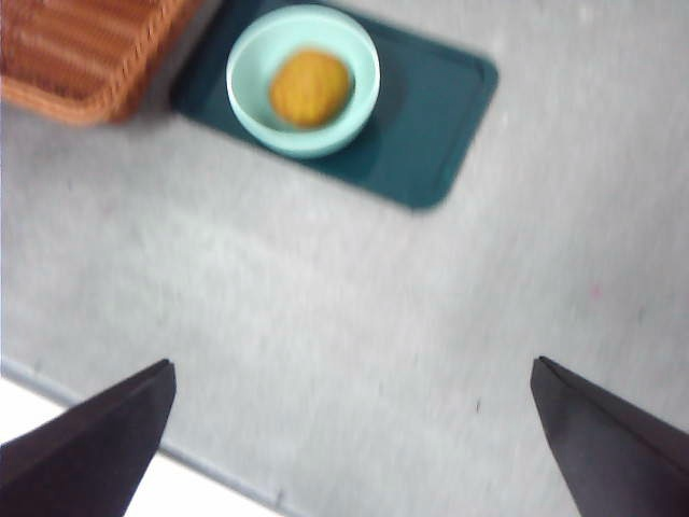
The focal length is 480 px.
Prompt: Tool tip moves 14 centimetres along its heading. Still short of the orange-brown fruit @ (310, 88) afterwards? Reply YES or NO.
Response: YES

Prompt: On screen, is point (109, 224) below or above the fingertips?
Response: above

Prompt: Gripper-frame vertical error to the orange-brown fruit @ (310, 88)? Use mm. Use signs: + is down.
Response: -57

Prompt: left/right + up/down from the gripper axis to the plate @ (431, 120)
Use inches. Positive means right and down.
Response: 2.7, -1.2

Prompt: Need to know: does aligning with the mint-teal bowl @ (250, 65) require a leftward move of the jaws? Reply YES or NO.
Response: YES

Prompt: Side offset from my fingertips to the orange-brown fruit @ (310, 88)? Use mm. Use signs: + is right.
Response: -34

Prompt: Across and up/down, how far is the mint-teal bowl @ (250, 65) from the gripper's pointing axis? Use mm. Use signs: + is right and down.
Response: -84, -74

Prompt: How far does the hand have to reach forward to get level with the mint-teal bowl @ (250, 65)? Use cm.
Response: 32.3

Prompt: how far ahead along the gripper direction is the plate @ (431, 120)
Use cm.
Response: 33.9

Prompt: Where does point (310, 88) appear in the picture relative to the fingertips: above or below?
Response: above

